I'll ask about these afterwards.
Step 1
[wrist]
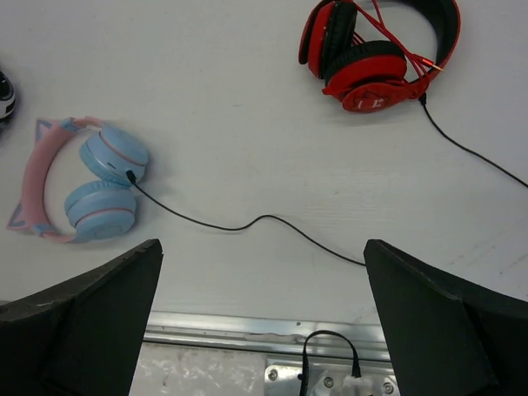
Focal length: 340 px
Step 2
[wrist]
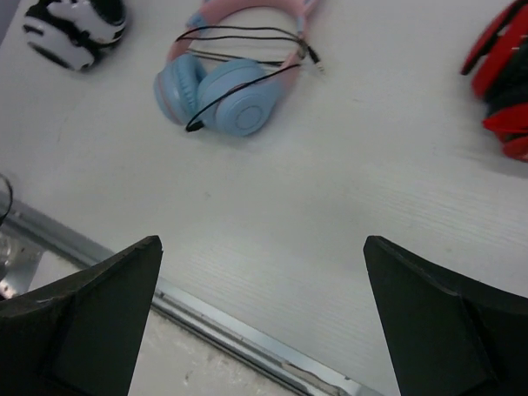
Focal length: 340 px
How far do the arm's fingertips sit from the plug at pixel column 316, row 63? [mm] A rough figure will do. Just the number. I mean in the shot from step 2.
310
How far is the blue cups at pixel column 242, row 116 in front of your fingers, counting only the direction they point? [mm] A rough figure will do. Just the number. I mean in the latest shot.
221
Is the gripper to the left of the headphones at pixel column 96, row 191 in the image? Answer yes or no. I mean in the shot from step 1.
no
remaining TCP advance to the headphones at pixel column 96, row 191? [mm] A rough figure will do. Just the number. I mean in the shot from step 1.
186
